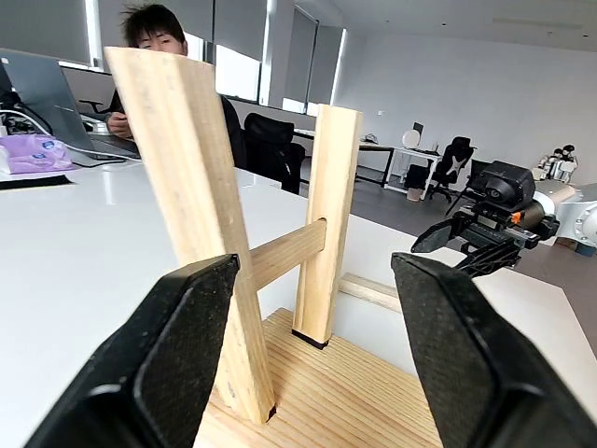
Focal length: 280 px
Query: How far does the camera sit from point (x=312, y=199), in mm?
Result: 249 mm
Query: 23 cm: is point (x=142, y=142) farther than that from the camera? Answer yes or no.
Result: no
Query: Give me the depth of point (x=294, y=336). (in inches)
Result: 11.0 in
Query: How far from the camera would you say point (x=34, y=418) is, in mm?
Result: 190 mm
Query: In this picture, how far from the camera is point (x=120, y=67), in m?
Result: 0.100 m
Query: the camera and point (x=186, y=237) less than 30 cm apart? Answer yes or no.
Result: yes
